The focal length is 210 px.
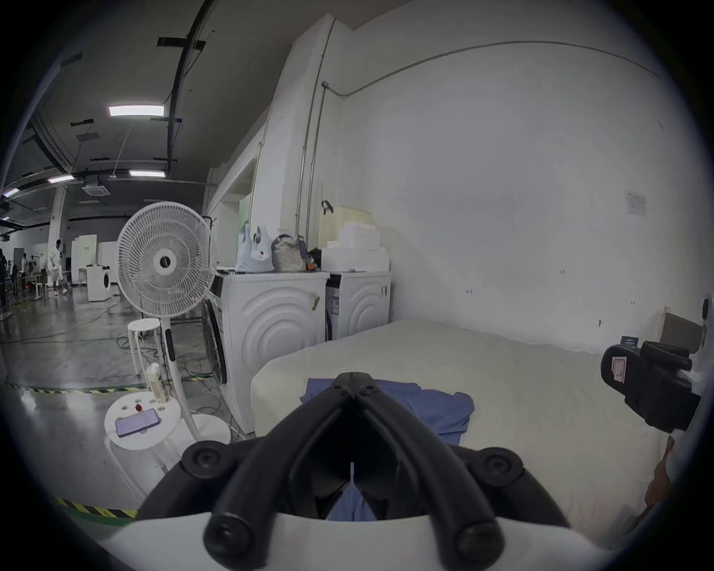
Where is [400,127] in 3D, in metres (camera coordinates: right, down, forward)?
(0.406, -1.515, 1.612)

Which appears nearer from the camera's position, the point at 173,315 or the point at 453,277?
the point at 173,315

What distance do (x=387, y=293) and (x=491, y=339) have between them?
0.836 m

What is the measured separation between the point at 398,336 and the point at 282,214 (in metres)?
1.491

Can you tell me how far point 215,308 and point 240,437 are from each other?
0.679 m

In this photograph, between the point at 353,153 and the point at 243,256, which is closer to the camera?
the point at 243,256

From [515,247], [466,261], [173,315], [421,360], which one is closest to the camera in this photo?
[173,315]

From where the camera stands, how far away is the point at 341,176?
2.165 meters

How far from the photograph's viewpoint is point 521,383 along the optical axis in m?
0.574

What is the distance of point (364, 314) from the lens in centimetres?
141.9

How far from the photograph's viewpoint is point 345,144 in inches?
82.97

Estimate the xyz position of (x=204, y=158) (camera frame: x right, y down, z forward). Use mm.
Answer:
(-5088, -4254, 4936)

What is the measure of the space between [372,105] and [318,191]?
1227 millimetres

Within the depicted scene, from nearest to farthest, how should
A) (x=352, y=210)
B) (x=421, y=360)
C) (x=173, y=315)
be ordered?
(x=173, y=315)
(x=421, y=360)
(x=352, y=210)

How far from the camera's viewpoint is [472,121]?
1164 mm

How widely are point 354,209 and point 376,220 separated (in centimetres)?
36.1

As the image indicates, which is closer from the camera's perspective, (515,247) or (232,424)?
(232,424)

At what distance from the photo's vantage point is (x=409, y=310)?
1.679 m

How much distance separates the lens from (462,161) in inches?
50.58

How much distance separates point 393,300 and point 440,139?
1446mm

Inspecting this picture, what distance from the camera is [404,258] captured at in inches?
67.04

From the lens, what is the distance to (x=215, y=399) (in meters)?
1.048

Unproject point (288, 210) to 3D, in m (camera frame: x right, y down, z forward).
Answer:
(-0.657, -0.715, 1.852)
